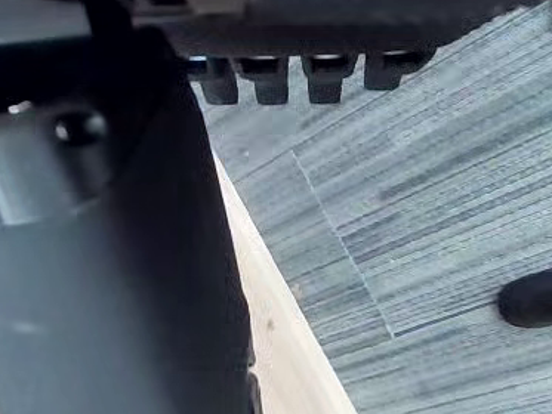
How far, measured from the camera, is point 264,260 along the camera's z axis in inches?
27.71

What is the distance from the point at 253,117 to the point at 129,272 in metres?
0.634

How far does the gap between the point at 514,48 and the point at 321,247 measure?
0.372 metres

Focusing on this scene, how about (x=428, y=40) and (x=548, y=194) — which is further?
(x=548, y=194)

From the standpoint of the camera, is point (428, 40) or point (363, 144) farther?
point (363, 144)

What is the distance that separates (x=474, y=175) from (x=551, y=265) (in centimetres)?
14.7

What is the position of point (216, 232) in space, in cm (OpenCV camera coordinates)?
(-0.9, 0.4, 6.6)

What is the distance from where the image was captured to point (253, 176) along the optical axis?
2.283 ft

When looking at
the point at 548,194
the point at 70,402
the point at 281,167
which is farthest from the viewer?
the point at 281,167

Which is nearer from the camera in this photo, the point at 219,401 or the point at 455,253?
the point at 219,401

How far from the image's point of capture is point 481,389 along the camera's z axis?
0.649 metres

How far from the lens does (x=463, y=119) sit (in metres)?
0.561

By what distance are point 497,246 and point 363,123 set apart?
238 millimetres

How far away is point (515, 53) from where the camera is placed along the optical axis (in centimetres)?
52.0

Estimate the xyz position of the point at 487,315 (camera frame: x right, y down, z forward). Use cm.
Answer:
(28.6, 14.5, 61.8)

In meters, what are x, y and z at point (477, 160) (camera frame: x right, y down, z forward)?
(0.259, -0.061, 0.568)

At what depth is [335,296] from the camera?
2.290ft

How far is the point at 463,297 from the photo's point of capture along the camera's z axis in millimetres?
624

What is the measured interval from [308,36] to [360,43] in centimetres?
1.0

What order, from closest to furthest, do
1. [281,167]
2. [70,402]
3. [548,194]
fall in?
[70,402] → [548,194] → [281,167]

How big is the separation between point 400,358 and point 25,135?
713mm

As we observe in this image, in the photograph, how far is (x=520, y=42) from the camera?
0.514m

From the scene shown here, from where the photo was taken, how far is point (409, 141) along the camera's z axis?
59.4 cm
